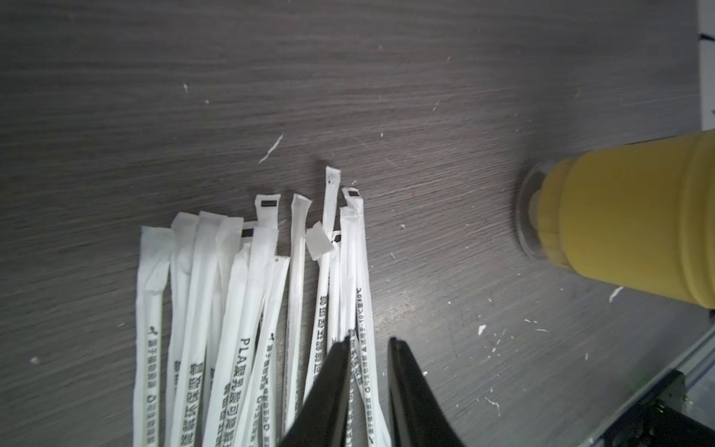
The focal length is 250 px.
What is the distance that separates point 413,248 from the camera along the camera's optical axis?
20.7 centimetres

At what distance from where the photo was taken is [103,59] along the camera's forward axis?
13.2 centimetres

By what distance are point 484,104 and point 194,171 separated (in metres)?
0.236

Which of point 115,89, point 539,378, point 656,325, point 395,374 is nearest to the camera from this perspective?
point 395,374

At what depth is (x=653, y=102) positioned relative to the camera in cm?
32.9

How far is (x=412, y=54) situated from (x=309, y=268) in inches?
6.84

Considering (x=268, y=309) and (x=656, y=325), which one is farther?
(x=656, y=325)

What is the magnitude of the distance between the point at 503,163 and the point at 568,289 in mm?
171

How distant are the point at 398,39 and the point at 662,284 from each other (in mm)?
246

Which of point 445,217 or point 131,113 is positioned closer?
point 131,113

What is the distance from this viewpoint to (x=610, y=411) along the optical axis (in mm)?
333

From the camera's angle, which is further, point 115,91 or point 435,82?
point 435,82

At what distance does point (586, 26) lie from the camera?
0.269m

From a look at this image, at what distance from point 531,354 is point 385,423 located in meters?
0.175

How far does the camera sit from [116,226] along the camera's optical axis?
14.0 centimetres

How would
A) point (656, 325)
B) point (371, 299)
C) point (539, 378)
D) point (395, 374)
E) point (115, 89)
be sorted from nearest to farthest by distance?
1. point (395, 374)
2. point (115, 89)
3. point (371, 299)
4. point (539, 378)
5. point (656, 325)

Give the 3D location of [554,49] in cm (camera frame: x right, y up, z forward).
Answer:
(20.9, 17.3, 25.2)

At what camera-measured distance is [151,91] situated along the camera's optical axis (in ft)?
0.457

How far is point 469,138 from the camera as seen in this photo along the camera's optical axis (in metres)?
0.220

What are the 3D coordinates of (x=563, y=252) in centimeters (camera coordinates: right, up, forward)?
(18.0, -2.4, 21.4)

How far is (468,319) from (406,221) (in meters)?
0.110

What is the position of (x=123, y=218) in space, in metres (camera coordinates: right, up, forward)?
(-0.126, 0.003, 0.140)

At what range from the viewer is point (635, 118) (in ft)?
1.037
